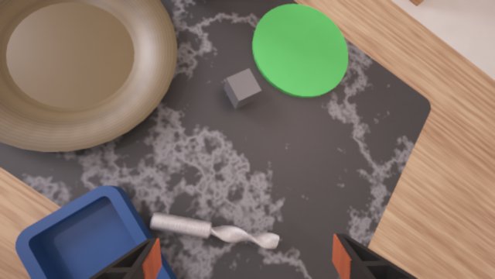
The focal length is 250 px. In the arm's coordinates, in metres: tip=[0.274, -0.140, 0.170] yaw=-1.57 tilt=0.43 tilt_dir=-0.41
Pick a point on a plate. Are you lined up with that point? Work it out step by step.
Plate: pixel (81, 70)
Where the gripper would land: (220, 216)
Error right in the picture ~ -0.113 m
Error up in the picture ~ 0.120 m
Picture right, in the arm's axes = (cos(yaw), sin(yaw)) = (cos(-1.57), sin(-1.57)) = (0.001, -1.000)
Picture up, in the arm's axes = (-sin(yaw), cos(yaw)) = (1.000, 0.001)
Move = error right * picture right + error up * picture up = -0.113 * (0.001, -1.000) + 0.120 * (1.000, 0.001) = (0.120, 0.113) m
Target = tip + move = (0.274, -0.140) + (0.120, 0.113) = (0.394, -0.027) m
Length of the move = sqrt(0.120**2 + 0.113**2) = 0.165 m
Lined up (within 0.02 m)? 0.165 >= 0.02, so no
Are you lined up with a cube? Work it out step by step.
Cube: pixel (242, 88)
Where the gripper would land: (220, 216)
Error right in the picture ~ 0.017 m
Error up in the picture ~ 0.103 m
Picture right, in the arm's axes = (cos(yaw), sin(yaw)) = (cos(-1.57), sin(-1.57)) = (0.001, -1.000)
Picture up, in the arm's axes = (-sin(yaw), cos(yaw)) = (1.000, 0.001)
Move = error right * picture right + error up * picture up = 0.017 * (0.001, -1.000) + 0.103 * (1.000, 0.001) = (0.103, -0.017) m
Target = tip + move = (0.274, -0.140) + (0.103, -0.017) = (0.377, -0.157) m
Length of the move = sqrt(0.103**2 + (-0.017)**2) = 0.104 m
Lined up (within 0.02 m)? 0.104 >= 0.02, so no
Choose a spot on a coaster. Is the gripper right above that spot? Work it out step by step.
Coaster: pixel (300, 50)
Where the gripper would land: (220, 216)
Error right in the picture ~ 0.079 m
Error up in the picture ~ 0.153 m
Picture right, in the arm's axes = (cos(yaw), sin(yaw)) = (cos(-1.57), sin(-1.57)) = (0.001, -1.000)
Picture up, in the arm's axes = (-sin(yaw), cos(yaw)) = (1.000, 0.001)
Move = error right * picture right + error up * picture up = 0.079 * (0.001, -1.000) + 0.153 * (1.000, 0.001) = (0.153, -0.079) m
Target = tip + move = (0.274, -0.140) + (0.153, -0.079) = (0.427, -0.219) m
Length of the move = sqrt(0.153**2 + (-0.079)**2) = 0.172 m
Lined up (within 0.02 m)? 0.172 >= 0.02, so no
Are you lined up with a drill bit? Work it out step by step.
Drill bit: pixel (206, 229)
Where the gripper would land: (220, 216)
Error right in the picture ~ -0.012 m
Error up in the picture ~ -0.008 m
Picture right, in the arm's axes = (cos(yaw), sin(yaw)) = (cos(-1.57), sin(-1.57)) = (0.001, -1.000)
Picture up, in the arm's axes = (-sin(yaw), cos(yaw)) = (1.000, 0.001)
Move = error right * picture right + error up * picture up = -0.012 * (0.001, -1.000) + (-0.008) * (1.000, 0.001) = (-0.008, 0.012) m
Target = tip + move = (0.274, -0.140) + (-0.008, 0.012) = (0.266, -0.128) m
Length of the move = sqrt((-0.008)**2 + 0.012**2) = 0.014 m
Lined up (within 0.02 m)? 0.014 < 0.02, so yes
